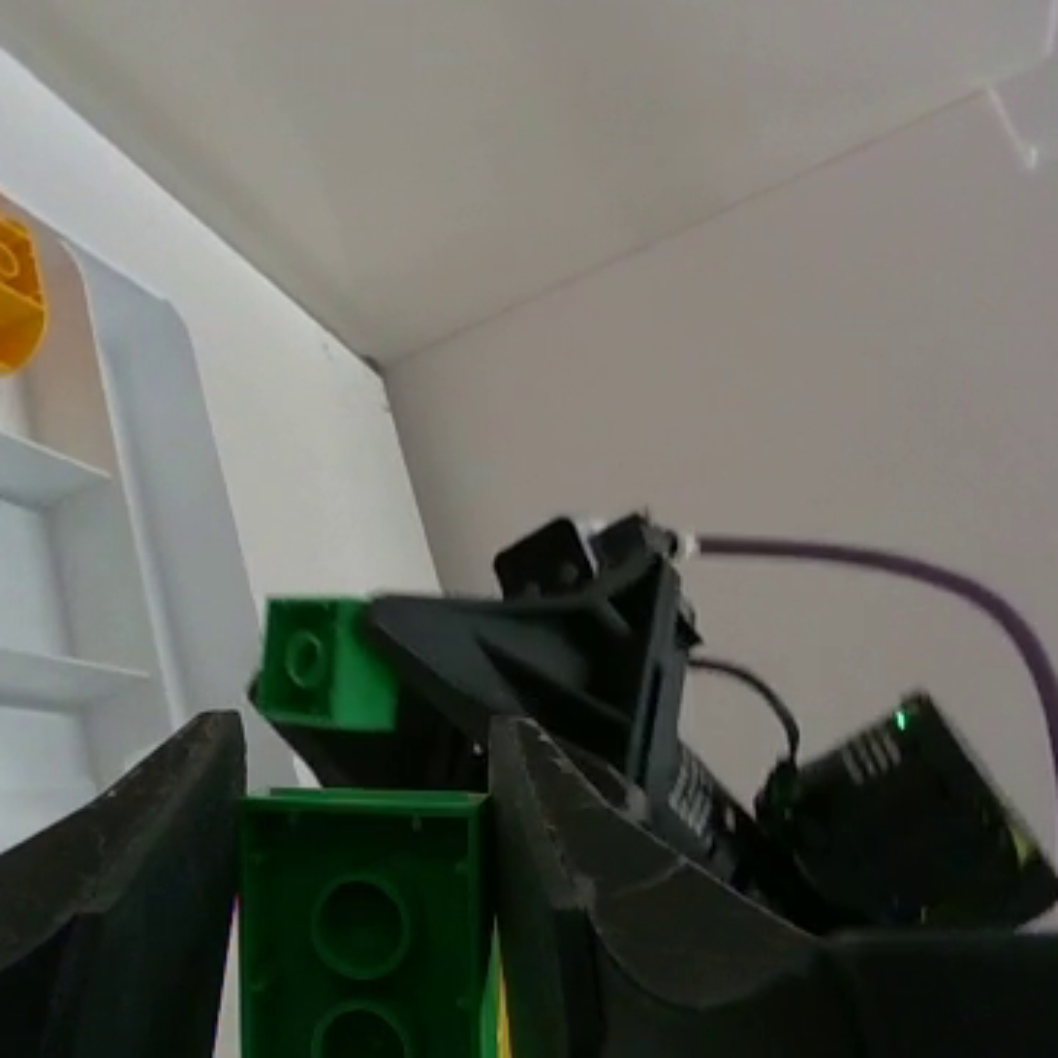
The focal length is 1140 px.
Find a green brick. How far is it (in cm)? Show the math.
Pixel: (367, 931)
Endpoints: (245, 1043), (483, 1043)
Size in the image = 483 - 245 = 238 px
Real size ≈ 2.6 cm
Depth = focal length × real size / size in the image = 1140 × 2.6 / 238 = 12.5 cm
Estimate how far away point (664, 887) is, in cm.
8.8
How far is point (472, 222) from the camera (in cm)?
81.9
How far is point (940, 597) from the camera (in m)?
0.778
